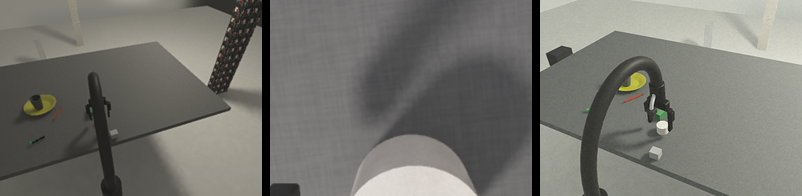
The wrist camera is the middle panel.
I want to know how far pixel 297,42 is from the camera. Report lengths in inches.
Close to 5.8 in.
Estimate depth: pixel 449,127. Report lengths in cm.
Somewhere near 15.5 cm.
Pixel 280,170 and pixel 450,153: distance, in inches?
Best guess: 3.0 in.
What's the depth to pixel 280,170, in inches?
I'd estimate 6.2 in.
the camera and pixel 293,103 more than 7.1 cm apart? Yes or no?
Yes.
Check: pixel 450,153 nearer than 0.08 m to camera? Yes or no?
No.
